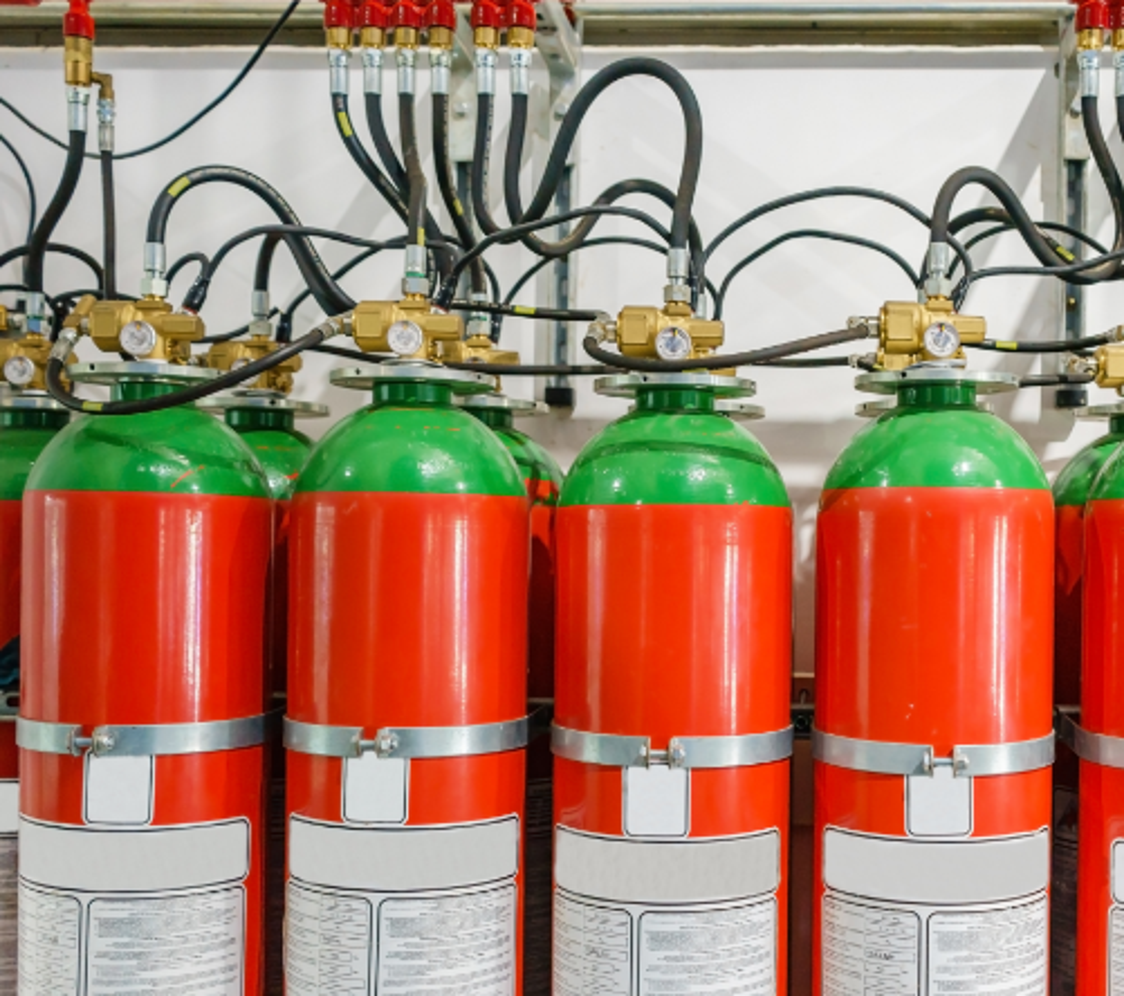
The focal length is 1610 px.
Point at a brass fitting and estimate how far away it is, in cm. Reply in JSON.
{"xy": [144, 324], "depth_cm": 183.5}
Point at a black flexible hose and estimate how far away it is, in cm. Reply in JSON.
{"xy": [725, 357], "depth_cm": 179.3}
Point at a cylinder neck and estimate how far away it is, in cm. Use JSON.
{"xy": [936, 395], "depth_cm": 184.8}
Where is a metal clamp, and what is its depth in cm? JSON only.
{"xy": [144, 736], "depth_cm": 176.8}
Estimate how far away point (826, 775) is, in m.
1.829
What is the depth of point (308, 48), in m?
2.383
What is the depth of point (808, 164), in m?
2.295
